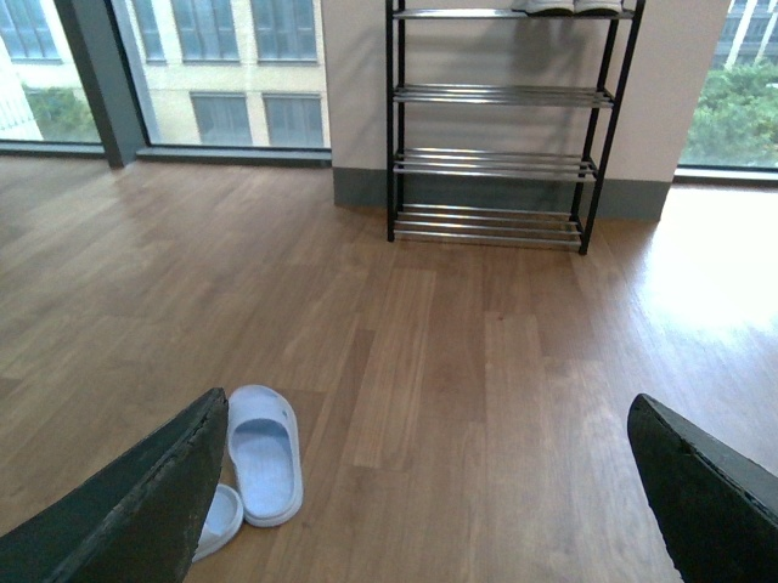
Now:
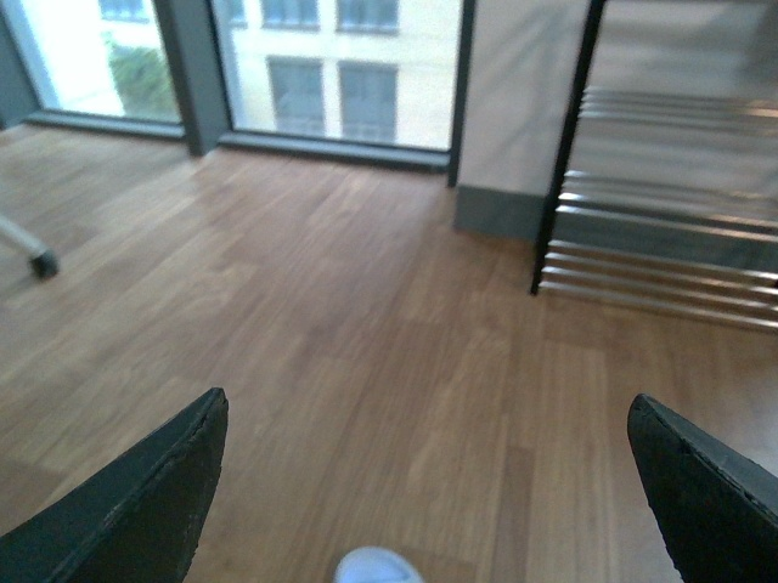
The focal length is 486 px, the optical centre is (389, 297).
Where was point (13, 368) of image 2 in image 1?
out of view
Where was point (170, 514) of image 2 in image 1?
on the gripper
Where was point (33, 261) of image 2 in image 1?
out of view
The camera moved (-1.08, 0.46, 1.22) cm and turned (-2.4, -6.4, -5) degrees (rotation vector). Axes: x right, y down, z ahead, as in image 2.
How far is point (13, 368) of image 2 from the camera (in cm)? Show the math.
Match in image 1: out of view, so can't triangulate
Depth by eye ~ 80.3 cm
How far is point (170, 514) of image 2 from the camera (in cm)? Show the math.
Match in image 1: it moves with the camera, so can't triangulate
Depth by eye ~ 7.7 cm
